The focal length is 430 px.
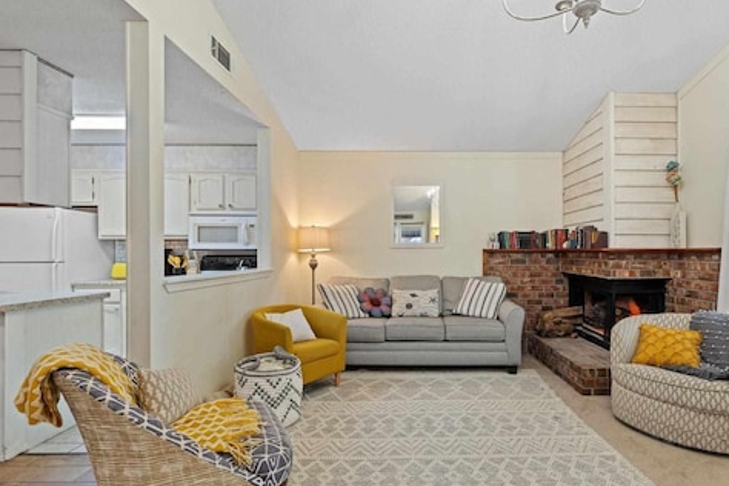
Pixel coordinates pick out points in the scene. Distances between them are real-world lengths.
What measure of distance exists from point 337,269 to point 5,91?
11.7 feet

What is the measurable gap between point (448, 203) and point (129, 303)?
382 cm

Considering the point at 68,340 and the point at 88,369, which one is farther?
the point at 68,340

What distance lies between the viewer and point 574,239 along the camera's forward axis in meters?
4.67

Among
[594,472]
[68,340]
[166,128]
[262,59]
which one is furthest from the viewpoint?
[166,128]

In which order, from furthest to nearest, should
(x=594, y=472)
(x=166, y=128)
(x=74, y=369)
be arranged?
(x=166, y=128)
(x=594, y=472)
(x=74, y=369)

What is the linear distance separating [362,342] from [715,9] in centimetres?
413

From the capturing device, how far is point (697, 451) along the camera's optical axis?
2474mm

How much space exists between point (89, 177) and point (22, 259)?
124 centimetres

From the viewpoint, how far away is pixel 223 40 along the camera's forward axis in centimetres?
373

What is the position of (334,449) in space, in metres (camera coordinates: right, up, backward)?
(-0.18, -1.32, -2.76)

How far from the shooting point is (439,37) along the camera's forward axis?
3.62 m

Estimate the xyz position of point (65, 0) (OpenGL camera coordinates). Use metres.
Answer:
(-1.62, 1.33, -2.62)

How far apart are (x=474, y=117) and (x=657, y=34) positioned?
1.87 metres

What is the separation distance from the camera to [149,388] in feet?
6.99

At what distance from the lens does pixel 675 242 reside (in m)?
3.80

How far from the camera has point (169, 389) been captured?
88.1 inches

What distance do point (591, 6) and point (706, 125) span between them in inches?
105

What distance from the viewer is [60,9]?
269 cm

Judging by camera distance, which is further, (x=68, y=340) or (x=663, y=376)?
(x=68, y=340)

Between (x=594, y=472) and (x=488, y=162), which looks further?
(x=488, y=162)

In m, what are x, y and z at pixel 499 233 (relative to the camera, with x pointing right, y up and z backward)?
(1.75, 0.13, -5.39)

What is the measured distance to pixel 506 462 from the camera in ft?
8.06
